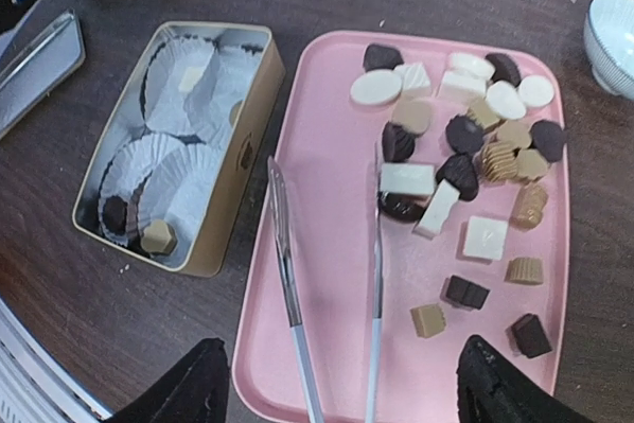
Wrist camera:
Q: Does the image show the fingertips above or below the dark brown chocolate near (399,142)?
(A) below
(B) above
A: A
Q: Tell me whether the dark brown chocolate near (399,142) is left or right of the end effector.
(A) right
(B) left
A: A
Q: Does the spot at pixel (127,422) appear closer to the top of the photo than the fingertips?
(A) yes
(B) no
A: B
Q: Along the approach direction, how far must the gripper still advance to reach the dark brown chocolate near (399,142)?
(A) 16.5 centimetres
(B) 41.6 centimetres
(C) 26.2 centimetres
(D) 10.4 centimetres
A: A
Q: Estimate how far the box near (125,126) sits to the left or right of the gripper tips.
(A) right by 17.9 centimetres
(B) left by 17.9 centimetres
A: B
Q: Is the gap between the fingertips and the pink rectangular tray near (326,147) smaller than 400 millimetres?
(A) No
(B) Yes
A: B
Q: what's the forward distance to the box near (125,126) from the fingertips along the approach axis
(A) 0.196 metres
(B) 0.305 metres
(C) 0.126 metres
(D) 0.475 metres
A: A
